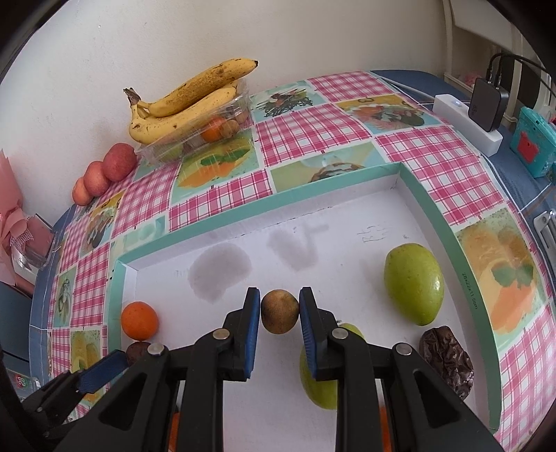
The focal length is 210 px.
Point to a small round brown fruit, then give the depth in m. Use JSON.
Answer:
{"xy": [279, 316], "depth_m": 0.113}

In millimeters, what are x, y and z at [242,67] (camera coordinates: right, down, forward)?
(-49, -239, 225)

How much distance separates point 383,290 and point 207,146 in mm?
286

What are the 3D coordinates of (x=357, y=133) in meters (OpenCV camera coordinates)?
(0.090, -0.118, 0.207)

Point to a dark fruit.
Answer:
(448, 362)

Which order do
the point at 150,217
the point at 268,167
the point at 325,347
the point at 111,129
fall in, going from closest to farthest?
the point at 325,347 → the point at 268,167 → the point at 150,217 → the point at 111,129

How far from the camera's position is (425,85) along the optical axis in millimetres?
258

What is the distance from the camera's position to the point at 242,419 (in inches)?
4.33

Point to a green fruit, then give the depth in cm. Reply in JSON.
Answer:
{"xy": [413, 283], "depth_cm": 10.2}

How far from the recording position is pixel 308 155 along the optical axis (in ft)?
0.681

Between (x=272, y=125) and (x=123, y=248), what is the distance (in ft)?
0.857

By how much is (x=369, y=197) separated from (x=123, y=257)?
0.248 meters

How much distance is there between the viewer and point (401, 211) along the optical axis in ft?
0.515

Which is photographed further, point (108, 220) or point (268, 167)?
point (108, 220)

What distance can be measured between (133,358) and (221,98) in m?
0.311

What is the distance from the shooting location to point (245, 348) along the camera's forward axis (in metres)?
0.073

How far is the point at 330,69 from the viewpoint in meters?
0.319

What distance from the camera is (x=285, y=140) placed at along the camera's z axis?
0.231m

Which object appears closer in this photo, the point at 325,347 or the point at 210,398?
the point at 210,398

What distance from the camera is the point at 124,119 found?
1.034ft
